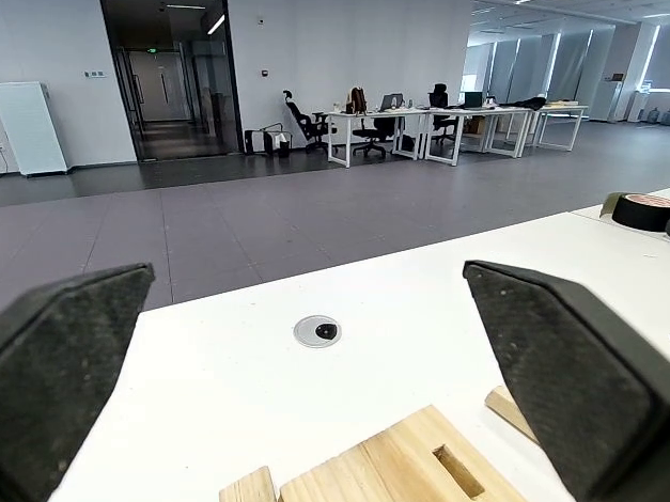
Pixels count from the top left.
Query: From the camera's point of view, is the spot at pixel <285, 300> or the spot at pixel <507, 426> farther away? Return JSON.
Result: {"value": "spot at pixel <285, 300>"}
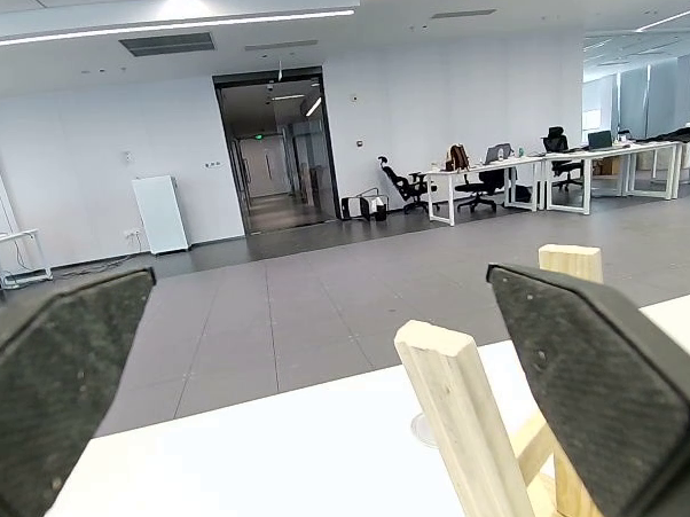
Query: From the camera's point of view, is the spot at pixel <671, 425> or the spot at pixel <241, 467> farther away? Return JSON.
Result: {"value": "spot at pixel <241, 467>"}
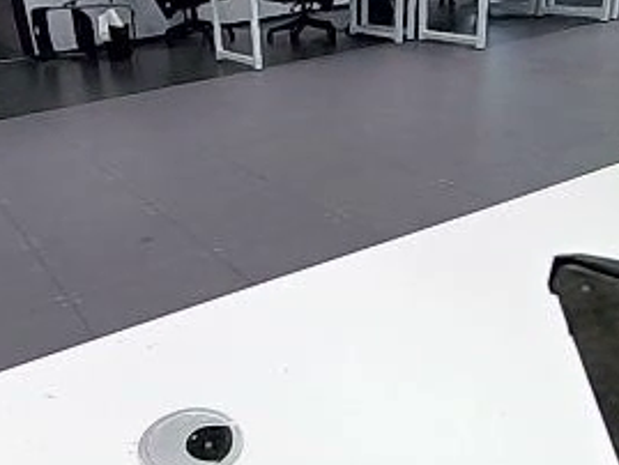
Query: From the camera's point of view, is the spot at pixel <608, 265> or the spot at pixel <408, 447> farther away? Return JSON.
Result: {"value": "spot at pixel <408, 447>"}
